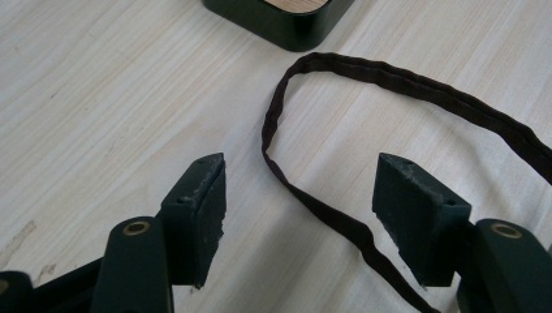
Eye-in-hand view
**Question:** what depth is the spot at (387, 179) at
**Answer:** 0.093 m

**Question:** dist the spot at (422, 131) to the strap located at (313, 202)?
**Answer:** 0.073 m

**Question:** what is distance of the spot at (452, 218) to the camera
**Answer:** 0.069 m

